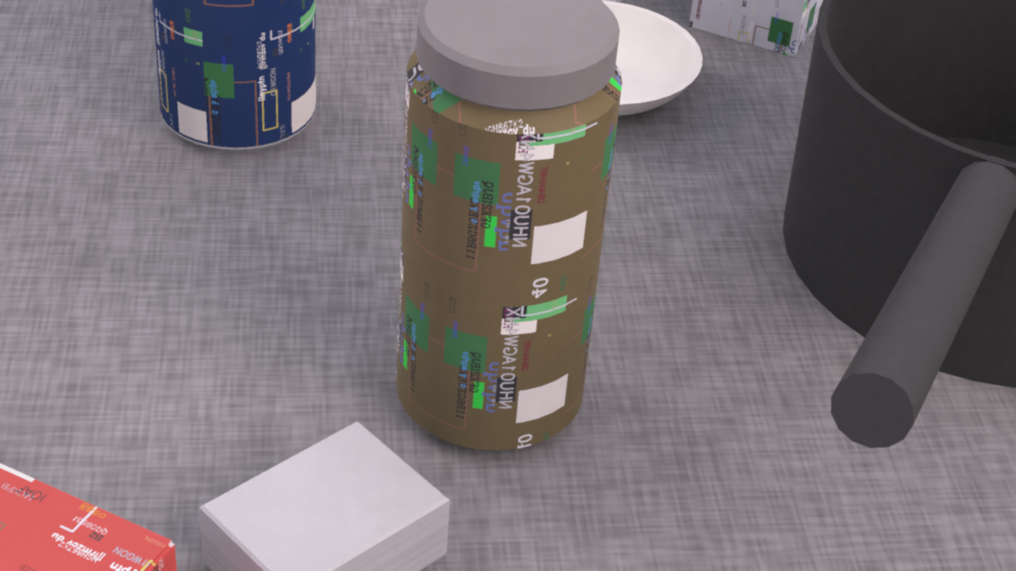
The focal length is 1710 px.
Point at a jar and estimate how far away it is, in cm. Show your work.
Position in the image: (503, 214)
Edge pixels: (401, 220), (603, 227)
Size in pixels = sqrt((603 - 401)**2 + (227 - 220)**2) = 202 px
Actual size ~ 6.4 cm
Distance from the camera = focal length * actual size / size in pixels = 1710 * 6.4 / 202 = 54.2 cm
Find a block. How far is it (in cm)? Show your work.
Position in the image: (329, 513)
Edge pixels: (220, 496), (444, 496)
Size in pixels = 444 - 220 = 224 px
Actual size ~ 6.9 cm
Distance from the camera = focal length * actual size / size in pixels = 1710 * 6.9 / 224 = 52.7 cm
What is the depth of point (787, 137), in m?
0.754
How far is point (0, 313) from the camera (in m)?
0.627
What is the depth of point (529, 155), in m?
0.505
